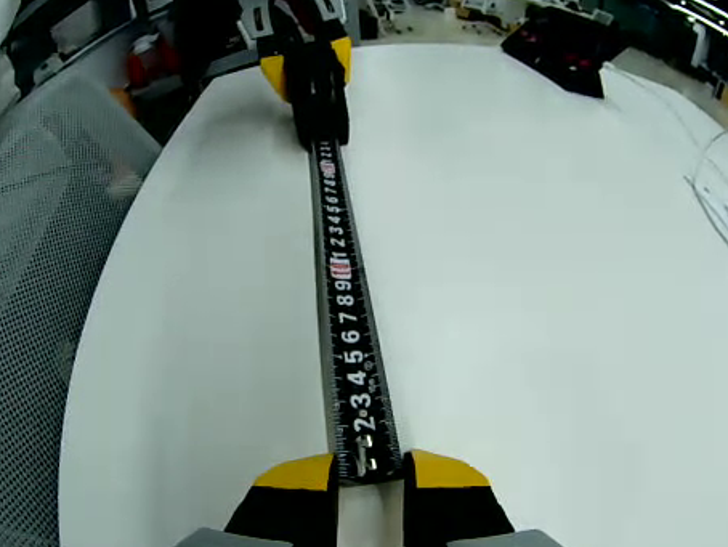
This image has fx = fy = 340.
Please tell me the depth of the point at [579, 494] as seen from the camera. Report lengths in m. 0.102 m
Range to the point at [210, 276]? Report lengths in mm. 191 mm
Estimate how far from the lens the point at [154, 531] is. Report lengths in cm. 9.9 cm
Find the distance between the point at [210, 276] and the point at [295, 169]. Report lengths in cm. 11.2 cm
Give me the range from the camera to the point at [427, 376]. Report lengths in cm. 14.5 cm
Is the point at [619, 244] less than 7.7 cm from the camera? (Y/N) N
